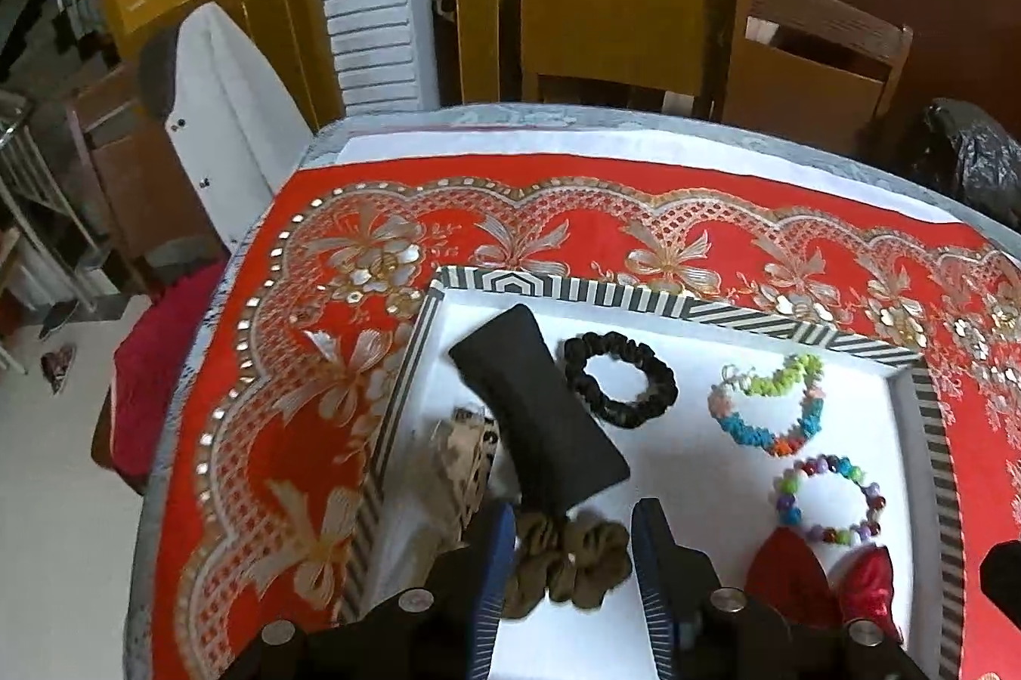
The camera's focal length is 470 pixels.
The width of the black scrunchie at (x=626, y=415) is 62 millimeters.
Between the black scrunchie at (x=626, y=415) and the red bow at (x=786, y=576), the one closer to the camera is the red bow.
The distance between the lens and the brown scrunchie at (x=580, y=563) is 201 millimeters.
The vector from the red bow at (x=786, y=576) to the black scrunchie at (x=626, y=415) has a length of 120 millimeters.
